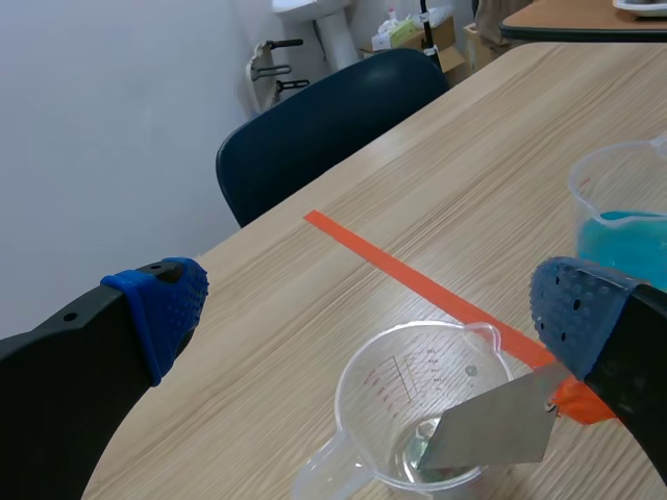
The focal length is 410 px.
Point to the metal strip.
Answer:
(496, 427)

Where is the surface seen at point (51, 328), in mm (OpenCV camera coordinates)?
(-48, 12, 68)

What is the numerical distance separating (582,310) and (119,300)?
9.8 centimetres

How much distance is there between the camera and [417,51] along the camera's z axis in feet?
2.297

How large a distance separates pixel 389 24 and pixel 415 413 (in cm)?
222.2

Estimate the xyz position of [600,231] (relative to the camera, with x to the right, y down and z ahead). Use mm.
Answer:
(182, -18, 280)

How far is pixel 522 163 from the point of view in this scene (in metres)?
0.472

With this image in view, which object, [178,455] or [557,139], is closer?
[178,455]

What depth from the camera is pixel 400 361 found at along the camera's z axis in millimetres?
262

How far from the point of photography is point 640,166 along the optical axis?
0.311m

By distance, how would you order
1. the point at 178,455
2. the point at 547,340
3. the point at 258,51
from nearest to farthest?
the point at 547,340 → the point at 178,455 → the point at 258,51

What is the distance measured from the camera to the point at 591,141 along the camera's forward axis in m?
0.462

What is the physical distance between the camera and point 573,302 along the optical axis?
0.092 meters

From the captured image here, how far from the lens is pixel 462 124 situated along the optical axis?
1.899 feet

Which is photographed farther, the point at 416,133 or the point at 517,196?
the point at 416,133

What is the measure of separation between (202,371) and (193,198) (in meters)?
1.804

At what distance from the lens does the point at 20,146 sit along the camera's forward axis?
153.8 centimetres

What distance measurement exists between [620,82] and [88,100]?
1833mm
